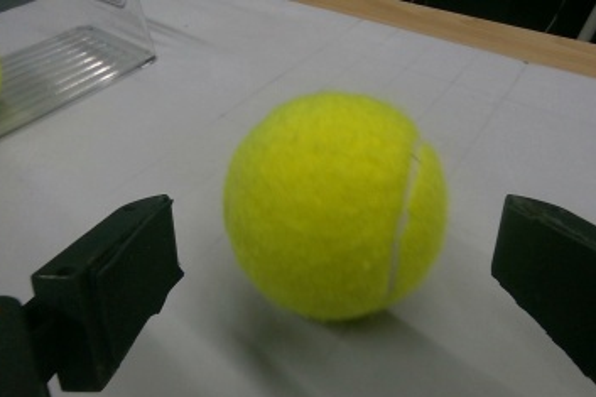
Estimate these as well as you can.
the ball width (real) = 0.060 m
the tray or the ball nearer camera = the ball
